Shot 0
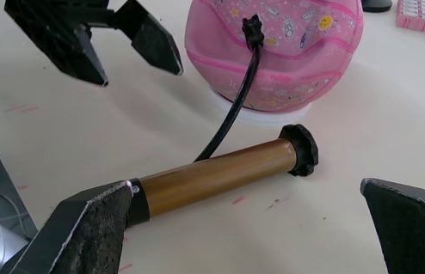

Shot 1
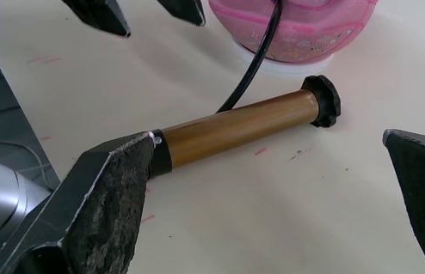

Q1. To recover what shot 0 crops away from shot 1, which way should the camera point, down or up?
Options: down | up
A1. down

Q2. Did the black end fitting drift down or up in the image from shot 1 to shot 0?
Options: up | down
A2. down

